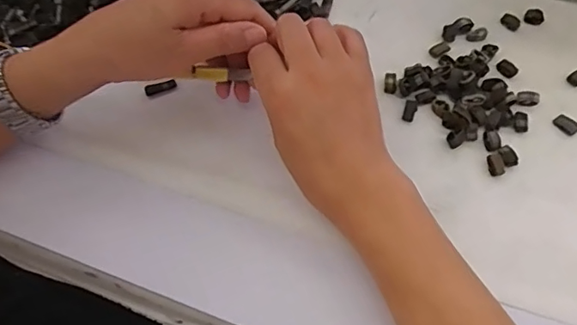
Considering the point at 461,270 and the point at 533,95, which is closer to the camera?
the point at 461,270

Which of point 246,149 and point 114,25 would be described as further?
point 246,149

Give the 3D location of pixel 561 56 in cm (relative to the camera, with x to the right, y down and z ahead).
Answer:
(25.0, -9.7, 47.7)

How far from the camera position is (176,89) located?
471 millimetres

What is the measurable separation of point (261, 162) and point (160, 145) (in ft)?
0.31

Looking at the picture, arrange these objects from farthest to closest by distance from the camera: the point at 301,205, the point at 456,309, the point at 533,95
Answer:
1. the point at 533,95
2. the point at 301,205
3. the point at 456,309

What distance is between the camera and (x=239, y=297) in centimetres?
38.0

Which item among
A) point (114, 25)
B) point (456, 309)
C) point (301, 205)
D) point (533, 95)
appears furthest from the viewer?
point (533, 95)

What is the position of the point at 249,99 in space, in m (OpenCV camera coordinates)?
(-0.034, -0.055, 0.448)

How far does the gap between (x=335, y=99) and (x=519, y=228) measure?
0.18m

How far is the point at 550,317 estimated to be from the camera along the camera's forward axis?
370 mm

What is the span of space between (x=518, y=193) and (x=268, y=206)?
0.20 m

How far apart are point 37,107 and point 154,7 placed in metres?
0.12

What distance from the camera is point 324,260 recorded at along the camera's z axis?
38.7 centimetres

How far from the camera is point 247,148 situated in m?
0.43

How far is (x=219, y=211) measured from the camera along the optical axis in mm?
409

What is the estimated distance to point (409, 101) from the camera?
0.46 m

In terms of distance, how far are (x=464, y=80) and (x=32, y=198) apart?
381mm

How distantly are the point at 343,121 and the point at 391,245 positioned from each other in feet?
0.29

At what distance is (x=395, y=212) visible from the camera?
344mm

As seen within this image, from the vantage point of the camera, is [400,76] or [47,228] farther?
[400,76]

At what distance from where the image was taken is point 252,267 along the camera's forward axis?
38.8 centimetres

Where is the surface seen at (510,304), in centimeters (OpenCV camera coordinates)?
(16.0, 10.2, 37.3)
